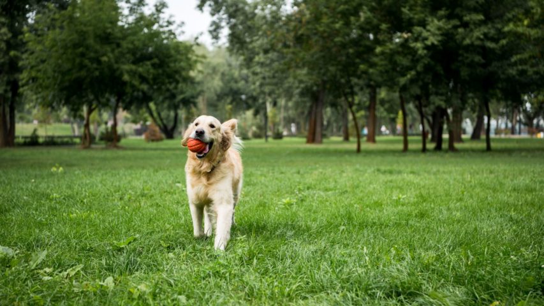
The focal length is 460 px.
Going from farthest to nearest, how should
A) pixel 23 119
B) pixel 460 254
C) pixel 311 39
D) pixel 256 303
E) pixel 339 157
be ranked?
pixel 23 119
pixel 311 39
pixel 339 157
pixel 460 254
pixel 256 303

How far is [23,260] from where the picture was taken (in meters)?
4.18

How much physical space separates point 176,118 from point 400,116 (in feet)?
126

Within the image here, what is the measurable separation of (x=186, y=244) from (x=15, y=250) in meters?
1.68

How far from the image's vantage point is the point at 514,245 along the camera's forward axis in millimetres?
4781

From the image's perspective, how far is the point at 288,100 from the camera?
52625 millimetres

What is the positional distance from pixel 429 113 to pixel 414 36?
21439 mm

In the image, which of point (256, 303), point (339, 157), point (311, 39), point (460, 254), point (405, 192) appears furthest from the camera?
point (311, 39)

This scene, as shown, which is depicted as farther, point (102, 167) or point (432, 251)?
point (102, 167)

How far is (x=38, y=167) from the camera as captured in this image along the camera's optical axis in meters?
15.9

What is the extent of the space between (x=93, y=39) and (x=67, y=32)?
152 centimetres

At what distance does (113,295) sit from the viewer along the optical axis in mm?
3434

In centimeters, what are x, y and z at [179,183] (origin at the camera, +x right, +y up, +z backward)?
(-213, -71, -1069)

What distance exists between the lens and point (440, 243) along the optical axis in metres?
4.87

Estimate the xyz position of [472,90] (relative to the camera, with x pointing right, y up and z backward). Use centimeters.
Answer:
(1047, 324, -2414)

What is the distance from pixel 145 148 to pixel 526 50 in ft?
83.3

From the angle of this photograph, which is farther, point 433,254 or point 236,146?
point 236,146

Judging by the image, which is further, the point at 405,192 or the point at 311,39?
the point at 311,39

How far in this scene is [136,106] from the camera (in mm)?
46250

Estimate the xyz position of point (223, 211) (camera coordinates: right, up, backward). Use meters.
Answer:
(-0.53, -0.64, -5.06)

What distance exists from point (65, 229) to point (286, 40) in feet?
91.8

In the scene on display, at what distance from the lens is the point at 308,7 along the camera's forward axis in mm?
26703

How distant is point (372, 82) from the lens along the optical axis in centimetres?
2662
